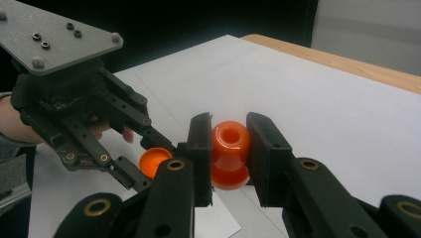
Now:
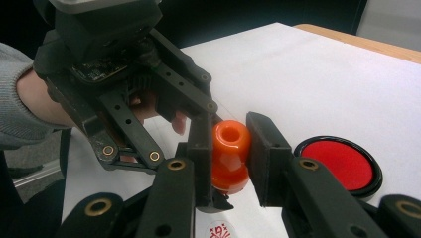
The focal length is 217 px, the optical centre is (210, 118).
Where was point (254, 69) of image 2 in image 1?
[202, 80]
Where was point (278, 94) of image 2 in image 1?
[219, 101]
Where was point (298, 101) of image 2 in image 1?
[234, 106]
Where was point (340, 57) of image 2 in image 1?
[274, 64]
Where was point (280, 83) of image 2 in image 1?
[222, 91]
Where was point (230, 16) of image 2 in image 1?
[186, 31]
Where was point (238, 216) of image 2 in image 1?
hidden
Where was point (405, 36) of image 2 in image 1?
[351, 36]
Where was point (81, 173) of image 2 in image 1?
[46, 185]
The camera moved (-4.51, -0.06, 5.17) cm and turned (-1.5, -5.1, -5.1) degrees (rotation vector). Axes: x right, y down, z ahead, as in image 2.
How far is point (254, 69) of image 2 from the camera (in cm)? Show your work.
Match in image 1: (202, 80)
Lens distortion: small
With the camera's turn undone = (202, 80) rotated by (1.5, 5.1, 5.1) degrees = (225, 74)
Shift in x = 225 - 254 = -29 px
Pixels from centre = 225 - 210 = 15 px
Depth = (focal length · move right - pixels from centre · move ahead) / shift = (217 · (-4.51) - 15 · 5.17) / (-29) = (-978.67 - 77.55) / (-29) = -1056.22 / (-29) = 36.4 cm
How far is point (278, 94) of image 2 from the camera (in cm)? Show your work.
Match in image 1: (219, 101)
Lens distortion: small
With the camera's turn undone = (219, 101) rotated by (1.5, 5.1, 5.1) degrees = (240, 97)
Shift in x = 240 - 278 = -38 px
Pixels from centre = 240 - 210 = 30 px
Depth = (focal length · move right - pixels from centre · move ahead) / shift = (217 · (-4.51) - 30 · 5.17) / (-38) = (-978.67 - 155.1) / (-38) = -1133.77 / (-38) = 29.8 cm
